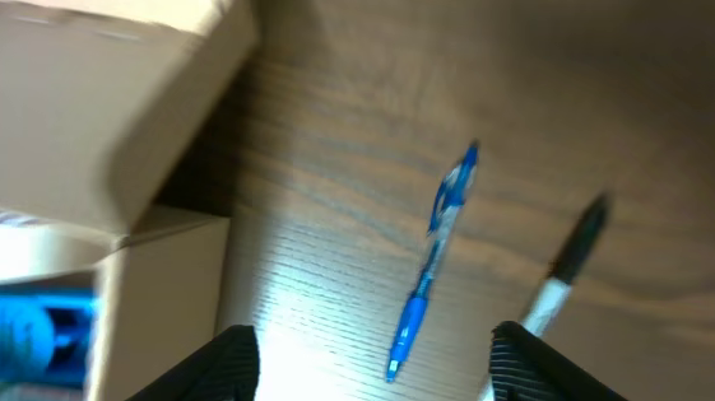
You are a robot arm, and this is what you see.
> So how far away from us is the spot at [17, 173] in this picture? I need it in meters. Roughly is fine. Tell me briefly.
0.18 m from the camera.
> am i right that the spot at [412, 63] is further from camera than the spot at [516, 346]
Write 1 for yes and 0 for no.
1
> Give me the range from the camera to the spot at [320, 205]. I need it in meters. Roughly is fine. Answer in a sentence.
Its depth is about 0.25 m.
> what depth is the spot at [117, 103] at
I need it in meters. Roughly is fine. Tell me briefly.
About 0.20 m from the camera.
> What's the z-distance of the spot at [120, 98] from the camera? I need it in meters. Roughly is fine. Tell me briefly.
Roughly 0.20 m.
